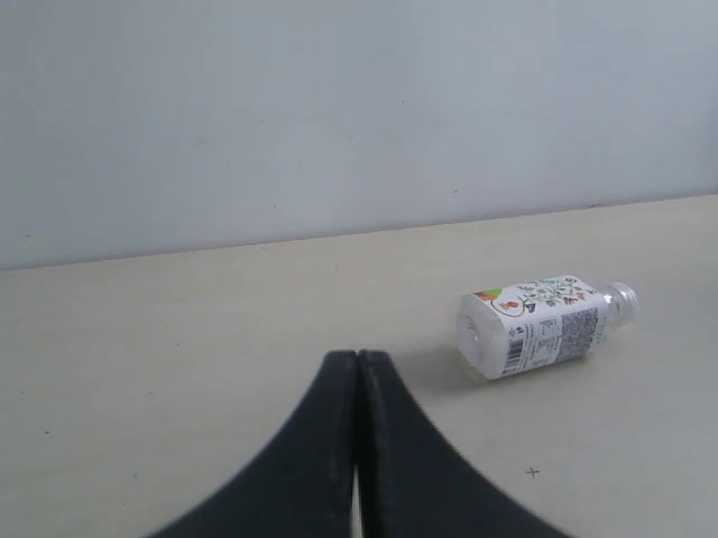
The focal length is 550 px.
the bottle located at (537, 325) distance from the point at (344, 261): 254 millimeters
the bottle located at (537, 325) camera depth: 434 millimeters
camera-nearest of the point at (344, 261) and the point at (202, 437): the point at (202, 437)
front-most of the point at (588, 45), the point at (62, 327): the point at (62, 327)
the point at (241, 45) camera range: 568 millimeters
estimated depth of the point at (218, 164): 620 millimeters
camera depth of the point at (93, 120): 562 millimeters
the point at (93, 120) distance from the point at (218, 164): 129 millimeters
